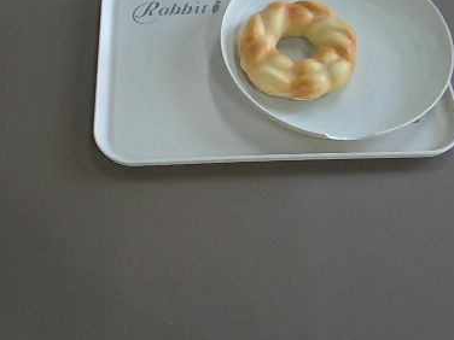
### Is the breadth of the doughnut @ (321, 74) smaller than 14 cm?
yes

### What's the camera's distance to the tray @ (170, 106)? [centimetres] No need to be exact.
50 cm

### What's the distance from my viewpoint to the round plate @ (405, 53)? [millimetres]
503 mm

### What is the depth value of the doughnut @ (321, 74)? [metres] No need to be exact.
0.47 m

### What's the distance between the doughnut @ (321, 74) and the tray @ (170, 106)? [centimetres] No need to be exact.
13 cm

